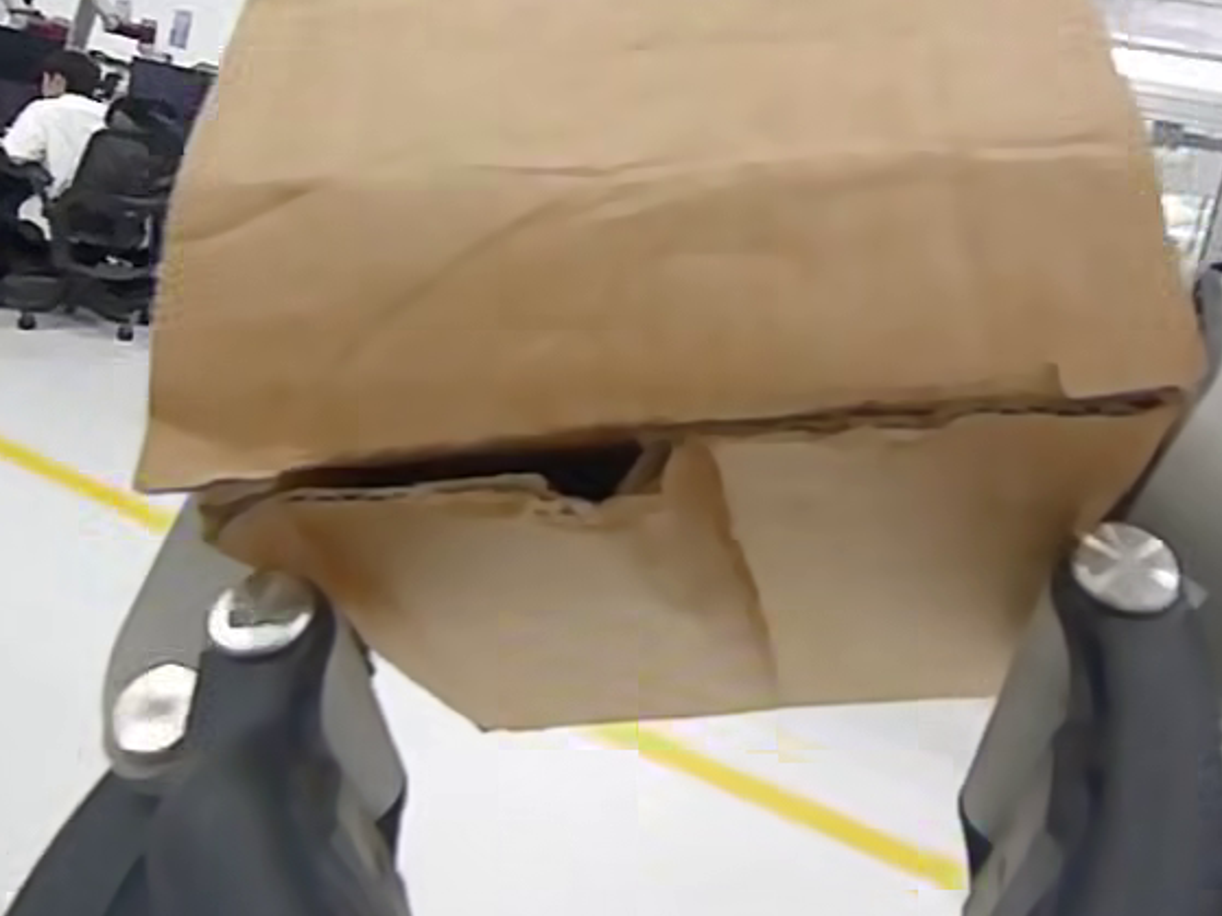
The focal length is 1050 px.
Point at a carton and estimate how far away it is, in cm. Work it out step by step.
Location: (667, 267)
Edges: (155, 309), (1166, 229)
Apparent size = √((1166 − 155)² + (309 − 229)²) = 1014 px
True size ≈ 8.1 cm
Depth = focal length × true size ÷ apparent size = 1050 × 8.1 ÷ 1014 = 8.4 cm
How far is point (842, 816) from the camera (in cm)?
219.4
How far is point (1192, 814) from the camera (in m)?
0.070
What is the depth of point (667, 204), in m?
0.084
